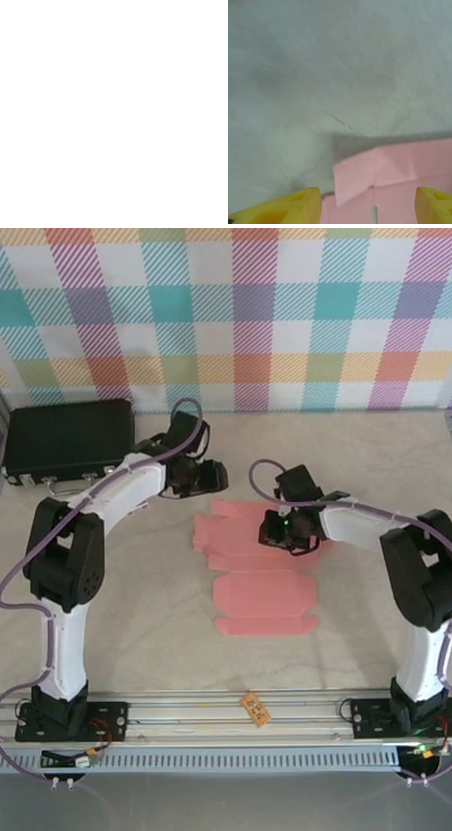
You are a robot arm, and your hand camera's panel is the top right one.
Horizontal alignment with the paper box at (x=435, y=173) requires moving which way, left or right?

Right.

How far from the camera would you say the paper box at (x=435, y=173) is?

About 20.8 centimeters.

